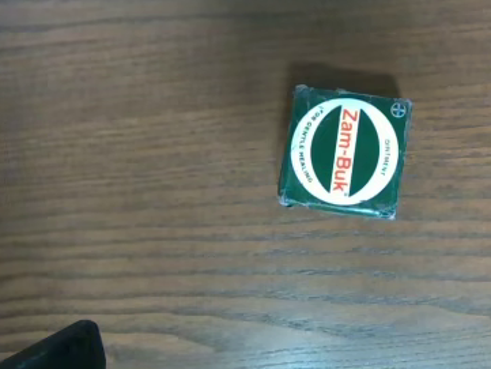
the little green tin width, estimated - 61 mm
